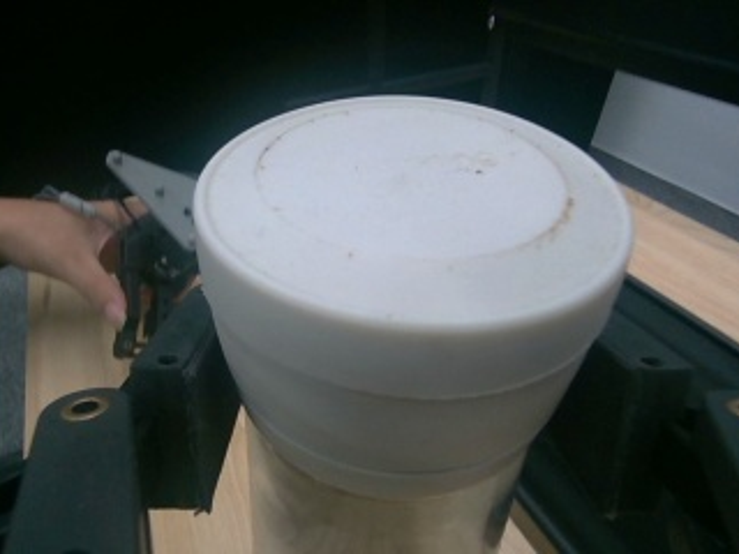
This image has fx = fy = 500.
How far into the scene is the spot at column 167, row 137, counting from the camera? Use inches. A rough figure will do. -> Approximately 20 inches
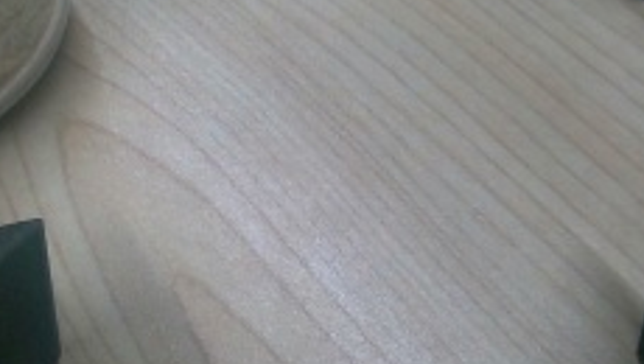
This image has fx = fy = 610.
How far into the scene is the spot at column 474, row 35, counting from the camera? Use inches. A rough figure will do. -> Approximately 7 inches
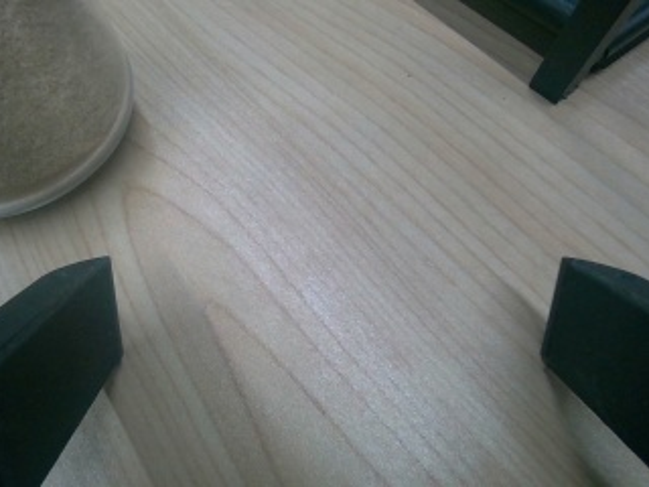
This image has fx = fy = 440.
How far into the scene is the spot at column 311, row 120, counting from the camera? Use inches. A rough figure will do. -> Approximately 6 inches
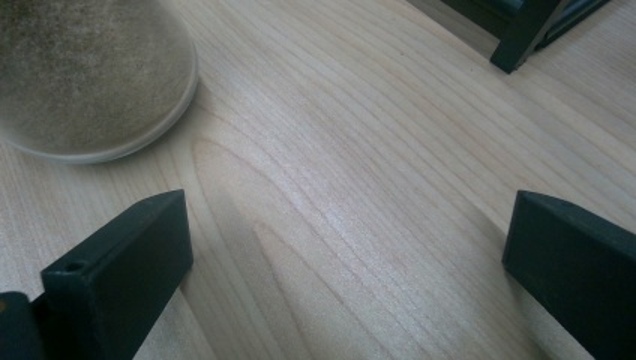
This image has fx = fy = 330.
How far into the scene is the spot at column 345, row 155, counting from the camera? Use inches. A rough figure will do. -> Approximately 6 inches
